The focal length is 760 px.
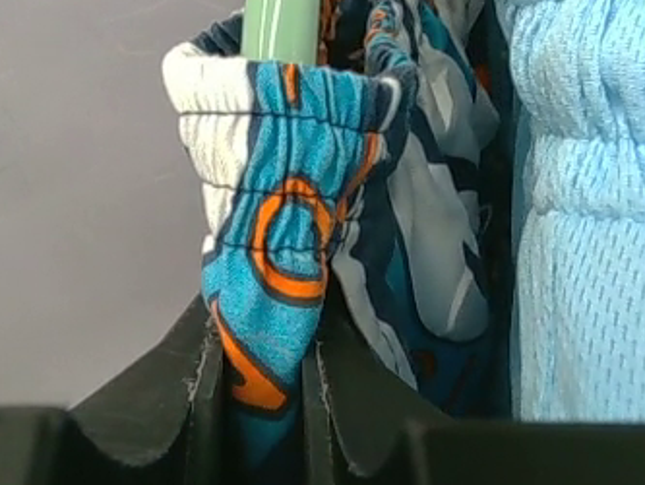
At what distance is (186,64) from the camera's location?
105mm

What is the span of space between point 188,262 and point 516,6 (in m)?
0.482

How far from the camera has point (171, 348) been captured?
0.109 meters

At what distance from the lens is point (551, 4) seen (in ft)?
0.337

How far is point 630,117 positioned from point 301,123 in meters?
0.042

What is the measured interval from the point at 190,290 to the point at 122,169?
12.0 centimetres

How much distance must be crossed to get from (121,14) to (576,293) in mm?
412

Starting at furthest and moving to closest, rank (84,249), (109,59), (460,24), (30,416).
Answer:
(84,249), (109,59), (460,24), (30,416)

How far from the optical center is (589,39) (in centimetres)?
9.7

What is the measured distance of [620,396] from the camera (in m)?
0.094

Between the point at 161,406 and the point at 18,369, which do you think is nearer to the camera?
the point at 161,406

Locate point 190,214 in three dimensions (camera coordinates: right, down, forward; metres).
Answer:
(-0.097, -0.021, 0.551)

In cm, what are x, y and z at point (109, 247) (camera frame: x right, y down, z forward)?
(-15.3, 0.3, 53.6)

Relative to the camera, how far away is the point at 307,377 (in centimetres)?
10.5

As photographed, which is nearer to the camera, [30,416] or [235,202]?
[30,416]

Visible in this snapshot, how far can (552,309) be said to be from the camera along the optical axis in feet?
0.331

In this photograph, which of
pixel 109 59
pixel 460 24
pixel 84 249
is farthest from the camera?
pixel 84 249

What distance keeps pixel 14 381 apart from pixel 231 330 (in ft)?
1.690

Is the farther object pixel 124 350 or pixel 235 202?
pixel 124 350

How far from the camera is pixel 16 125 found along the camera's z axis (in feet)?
1.512

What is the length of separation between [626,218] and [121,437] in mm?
67

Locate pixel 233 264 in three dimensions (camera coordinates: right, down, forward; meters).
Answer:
(-0.012, 0.003, 0.103)

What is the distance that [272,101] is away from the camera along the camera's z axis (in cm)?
10.0
